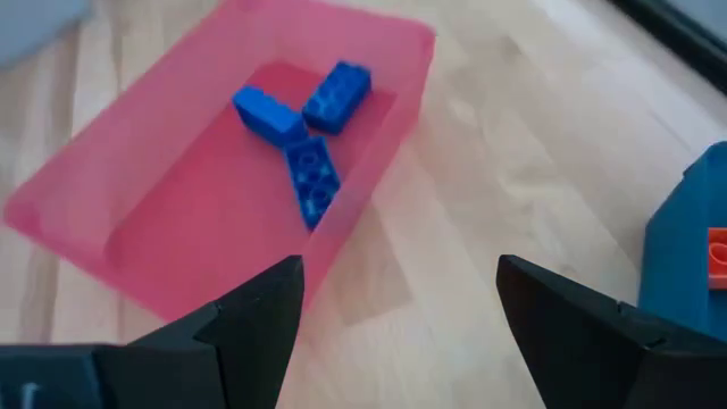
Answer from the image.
Give the depth of the spot at pixel (529, 191) relative to the camera. Measure in centimeters.
Around 26.3 centimetres.
Camera-to-spot at pixel (244, 214) range? Measure in centimeters.
Around 27.4 centimetres.
How far off is the spot at pixel (63, 231) from whoever took this picture? Measure in centimeters.
Around 24.1 centimetres.
Can you measure the spot at pixel (90, 117) to the spot at pixel (636, 113)? Measure in centimeters.
Around 47.9 centimetres.
How much distance separates the camera from the spot at pixel (616, 182)? Measure in centimeters.
Around 26.1 centimetres.
